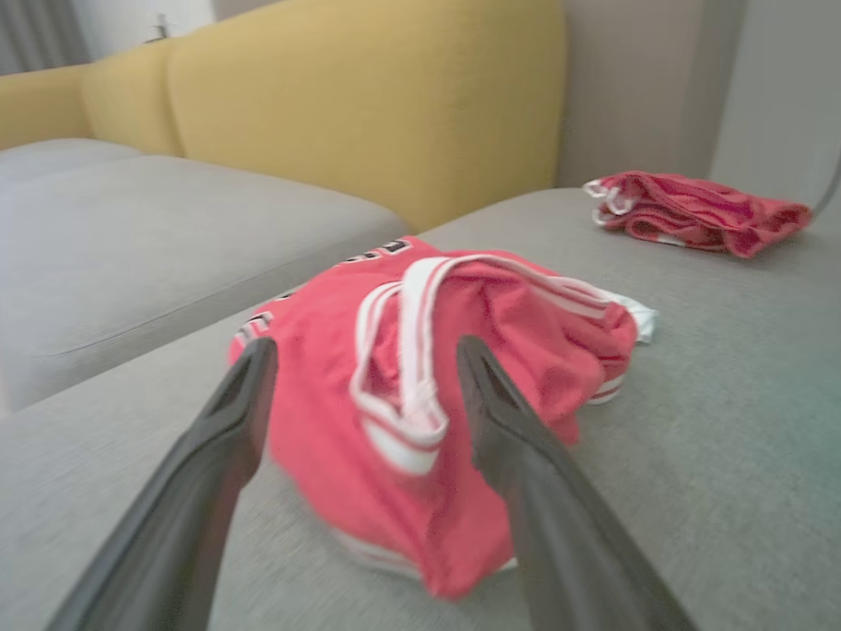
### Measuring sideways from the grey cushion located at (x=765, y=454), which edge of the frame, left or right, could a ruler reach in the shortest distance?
Right.

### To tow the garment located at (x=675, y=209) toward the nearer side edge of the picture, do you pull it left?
No.

